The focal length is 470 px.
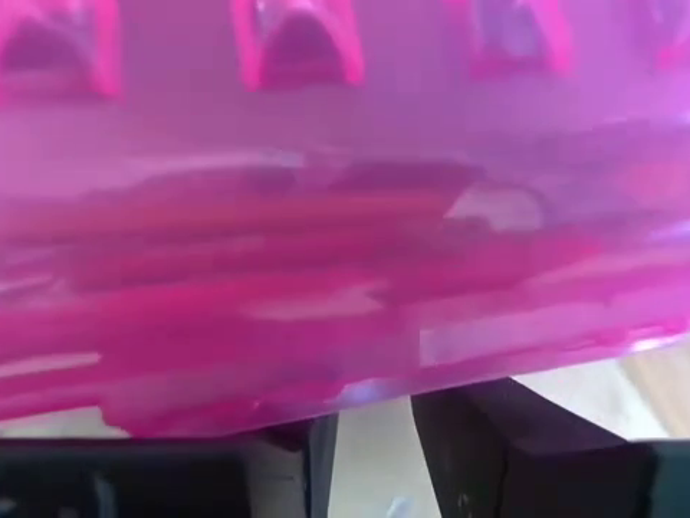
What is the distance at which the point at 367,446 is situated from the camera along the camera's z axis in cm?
11.3

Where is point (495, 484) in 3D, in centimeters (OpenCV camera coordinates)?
(2.0, 3.0, 6.3)

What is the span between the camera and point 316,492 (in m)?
0.070

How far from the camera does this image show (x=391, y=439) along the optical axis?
0.377 feet

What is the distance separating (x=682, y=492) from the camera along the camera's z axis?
37 mm

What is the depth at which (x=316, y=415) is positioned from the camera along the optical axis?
0.223ft

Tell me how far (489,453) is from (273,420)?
0.030 m

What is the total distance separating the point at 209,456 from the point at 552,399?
111 millimetres

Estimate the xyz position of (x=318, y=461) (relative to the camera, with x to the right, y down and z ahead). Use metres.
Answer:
(-0.004, 0.030, 0.069)

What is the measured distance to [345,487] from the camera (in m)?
0.112

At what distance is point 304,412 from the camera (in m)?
0.066

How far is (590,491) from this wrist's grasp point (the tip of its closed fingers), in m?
0.067

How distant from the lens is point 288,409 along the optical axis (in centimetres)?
6.6

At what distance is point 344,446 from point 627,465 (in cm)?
8.1

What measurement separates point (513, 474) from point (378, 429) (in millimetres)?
60

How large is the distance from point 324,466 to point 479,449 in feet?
0.083

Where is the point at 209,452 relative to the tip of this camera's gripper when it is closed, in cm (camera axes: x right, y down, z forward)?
(-1.7, -0.5, -7.4)

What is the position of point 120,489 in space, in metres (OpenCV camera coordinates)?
(-0.018, 0.018, 0.036)

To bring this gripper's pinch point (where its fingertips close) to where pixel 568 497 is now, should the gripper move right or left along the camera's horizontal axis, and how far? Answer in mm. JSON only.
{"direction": "right", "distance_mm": 16}

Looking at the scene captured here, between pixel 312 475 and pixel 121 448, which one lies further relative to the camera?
pixel 312 475

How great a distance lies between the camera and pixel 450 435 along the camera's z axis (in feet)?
0.258

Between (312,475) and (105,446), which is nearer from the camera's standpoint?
(105,446)

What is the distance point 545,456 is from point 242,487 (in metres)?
0.034

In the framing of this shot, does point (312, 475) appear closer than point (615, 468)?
No
